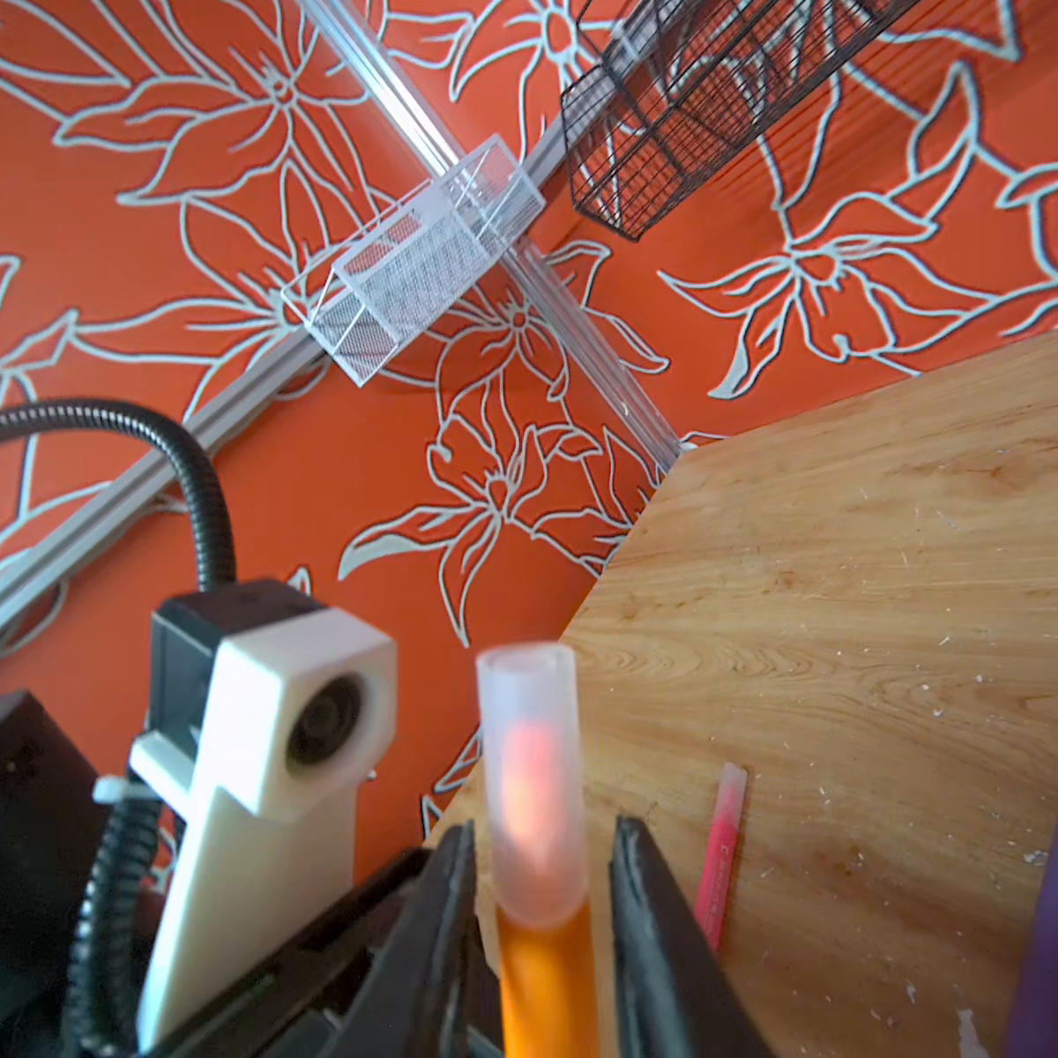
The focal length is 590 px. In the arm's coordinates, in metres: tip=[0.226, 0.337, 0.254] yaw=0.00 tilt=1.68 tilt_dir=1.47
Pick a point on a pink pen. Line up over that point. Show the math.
Pink pen: at (720, 853)
Where the gripper would land: below the picture
Error right in the picture ≈ -0.066 m
Error up in the picture ≈ 0.199 m
Picture right, in the arm's axes = (cos(yaw), sin(yaw)) = (cos(0.00), sin(0.00)) = (1.000, 0.000)
Picture up, in the arm's axes = (-sin(yaw), cos(yaw)) = (0.000, 1.000)
Move = error right × picture right + error up × picture up = -0.066 × (1.000, 0.000) + 0.199 × (0.000, 1.000) = (-0.066, 0.199) m
New position = tip + move = (0.226, 0.337) + (-0.066, 0.199) = (0.160, 0.536) m
Length of the move = √((-0.066)² + 0.199²) = 0.210 m
Lined up before the move (within 0.02 m)? 0.210 ≥ 0.02, so no
